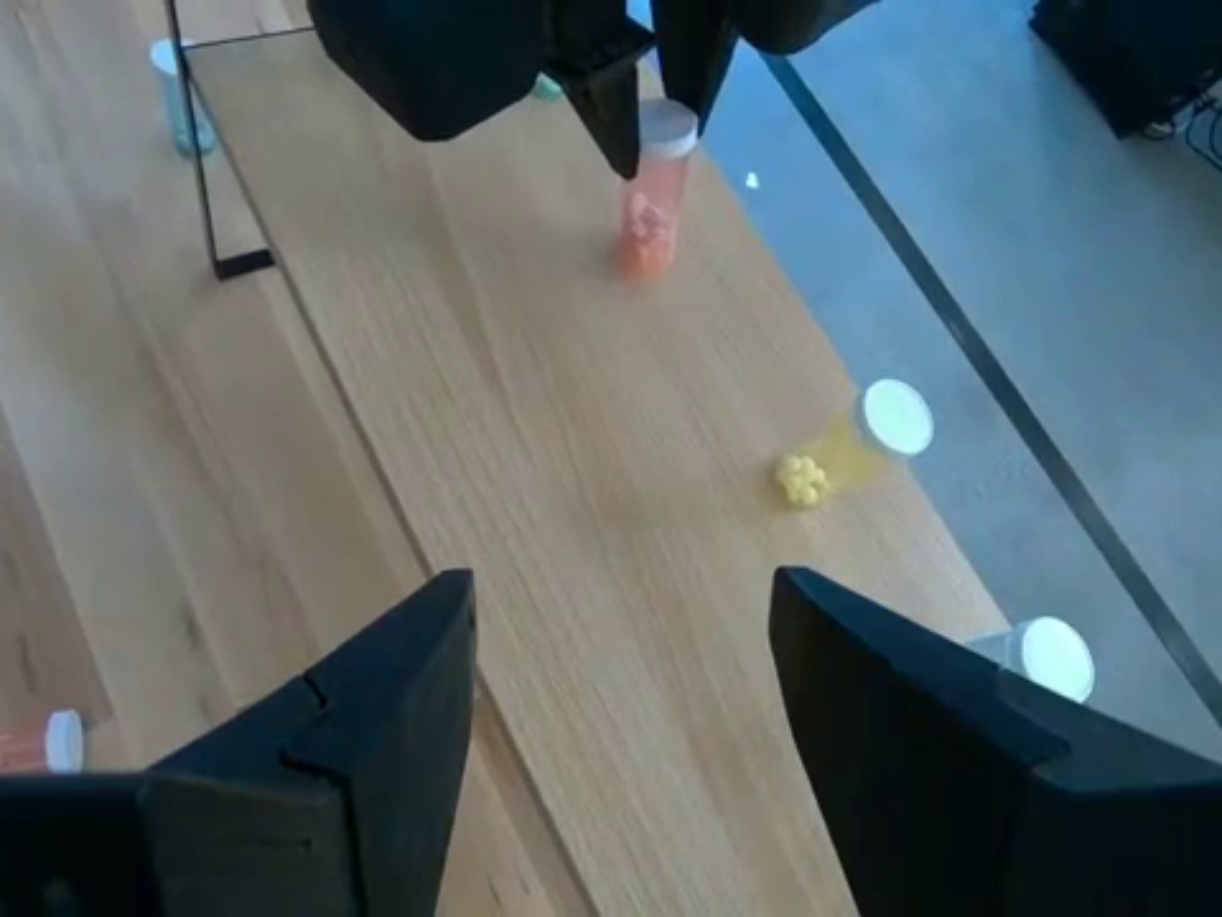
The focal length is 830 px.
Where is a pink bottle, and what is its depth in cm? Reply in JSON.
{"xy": [670, 126], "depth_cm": 28.7}
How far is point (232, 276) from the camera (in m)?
0.45
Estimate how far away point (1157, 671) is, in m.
1.64
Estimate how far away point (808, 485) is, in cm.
30.9
